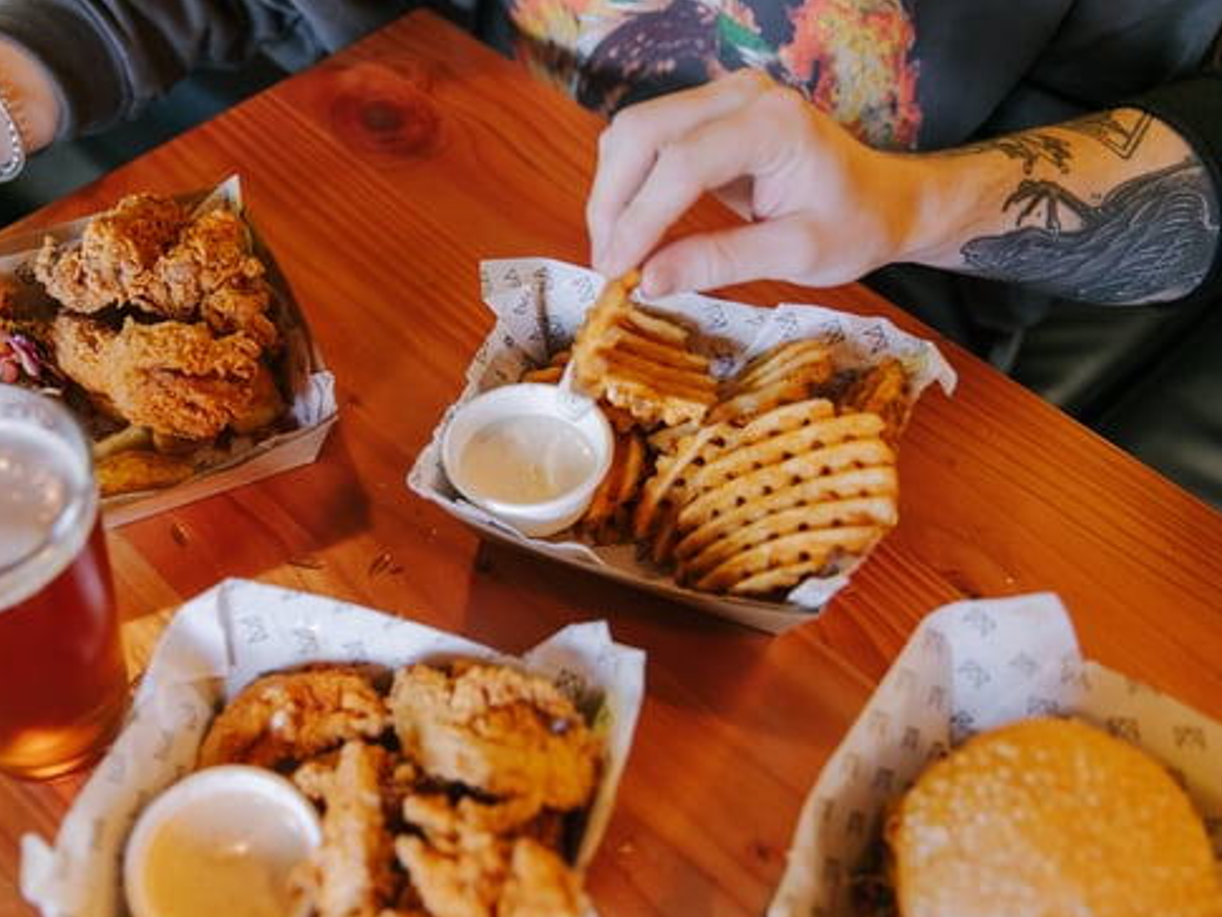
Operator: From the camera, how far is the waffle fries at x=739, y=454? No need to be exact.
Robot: 0.62 m
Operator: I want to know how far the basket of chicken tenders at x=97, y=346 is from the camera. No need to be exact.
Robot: 0.66 m
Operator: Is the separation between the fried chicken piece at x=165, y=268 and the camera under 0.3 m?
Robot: no
